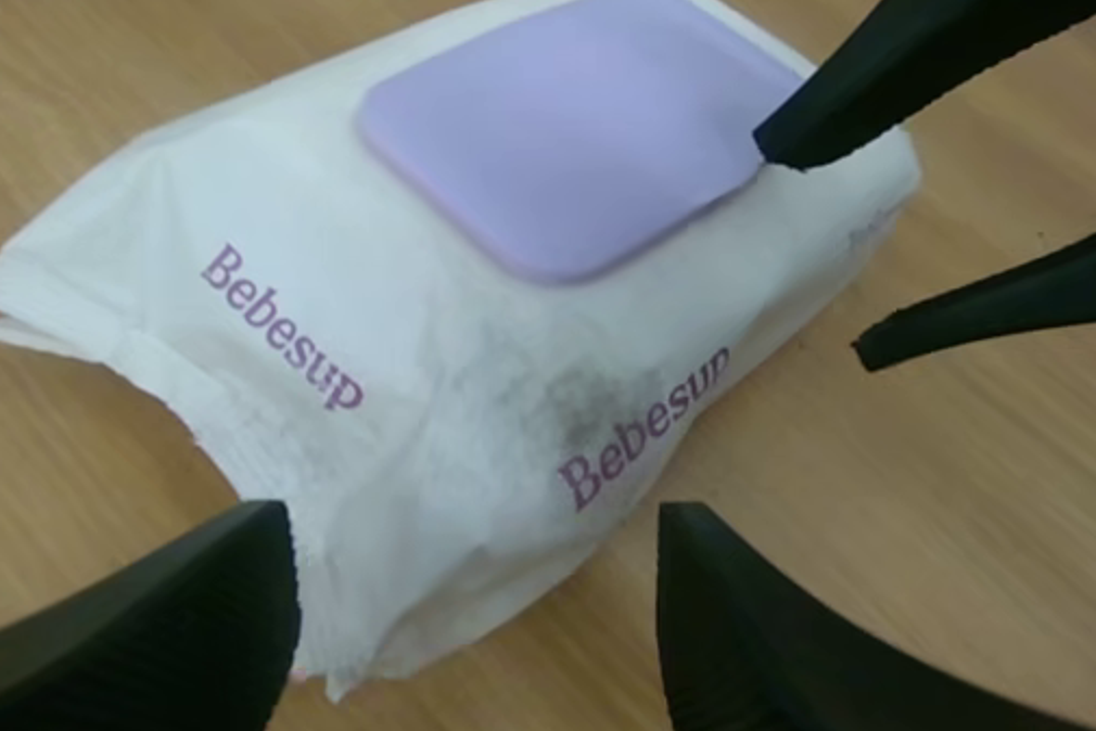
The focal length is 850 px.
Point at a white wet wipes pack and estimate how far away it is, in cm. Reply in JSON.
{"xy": [422, 345], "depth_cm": 15.5}
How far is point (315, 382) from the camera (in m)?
0.16
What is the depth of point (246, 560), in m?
0.10
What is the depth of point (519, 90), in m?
0.19
